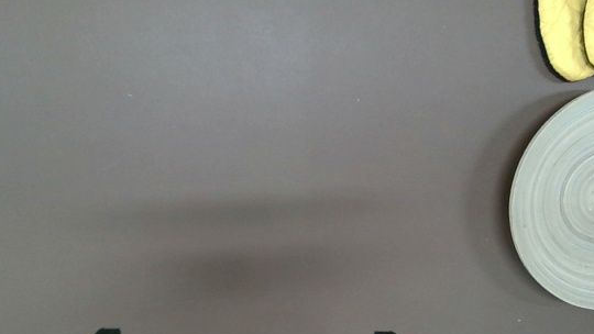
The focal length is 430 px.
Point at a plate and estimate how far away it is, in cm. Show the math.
Position in the image: (567, 195)
Edge pixels: (567, 104), (567, 301)
Span in the image = 301 - 104 = 197 px
True span ~ 25.8 cm
Depth = focal length * true span / span in the image = 430 * 25.8 / 197 = 56.3 cm
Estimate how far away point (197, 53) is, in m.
0.52
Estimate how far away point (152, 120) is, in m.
0.53
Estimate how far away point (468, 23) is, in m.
0.53
